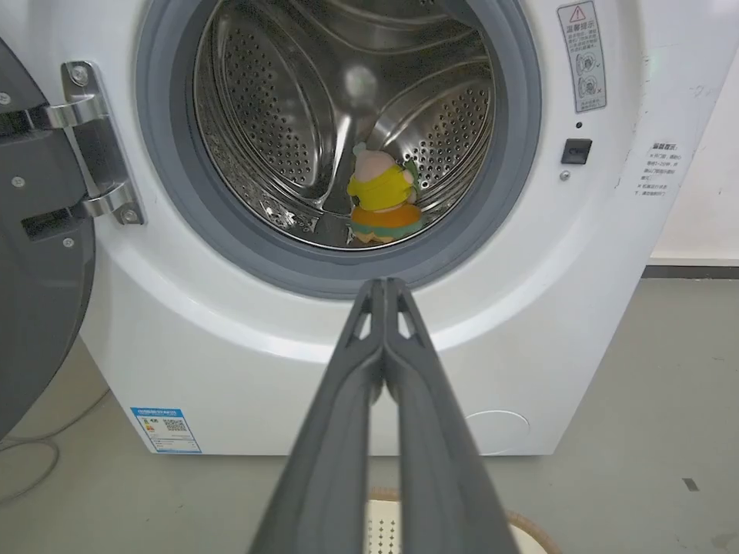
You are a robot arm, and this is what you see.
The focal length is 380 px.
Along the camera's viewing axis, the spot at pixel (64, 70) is 29.3 cm out.
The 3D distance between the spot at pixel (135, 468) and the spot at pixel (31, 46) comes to 56.8 cm.
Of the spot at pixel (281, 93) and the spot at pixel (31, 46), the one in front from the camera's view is the spot at pixel (31, 46).
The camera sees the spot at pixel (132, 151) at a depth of 33.5 cm.
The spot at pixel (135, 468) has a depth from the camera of 58.7 cm.
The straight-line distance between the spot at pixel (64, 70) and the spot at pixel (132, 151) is 7.4 cm.
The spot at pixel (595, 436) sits 60.4 cm from the camera.
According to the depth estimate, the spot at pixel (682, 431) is 60.3 cm from the camera.
